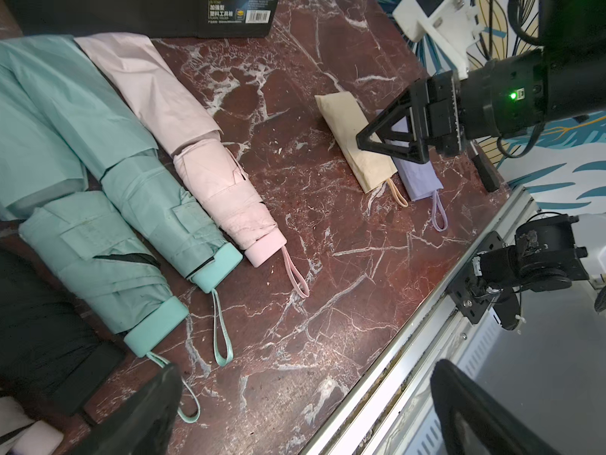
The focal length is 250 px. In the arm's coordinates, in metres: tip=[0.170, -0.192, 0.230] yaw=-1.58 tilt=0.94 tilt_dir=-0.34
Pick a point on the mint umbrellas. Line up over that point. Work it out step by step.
Mint umbrellas: pixel (165, 220)
Where the gripper would land: (230, 352)
Error right in the image: about -0.081 m
Error up in the image: about 0.116 m
Image right, in the arm's axes = (cos(yaw), sin(yaw)) = (cos(-1.58), sin(-1.58)) = (-0.009, -1.000)
Image up, in the arm's axes = (-sin(yaw), cos(yaw)) = (1.000, -0.009)
Move = error right * image right + error up * image up = -0.081 * (-0.009, -1.000) + 0.116 * (1.000, -0.009) = (0.117, 0.080) m
New position = tip + move = (0.170, -0.192) + (0.117, 0.080) = (0.287, -0.112) m
Length of the move = sqrt(0.117^2 + 0.080^2) = 0.142 m
Lined up before moving (within 0.02 m)? 0.142 >= 0.02, so no
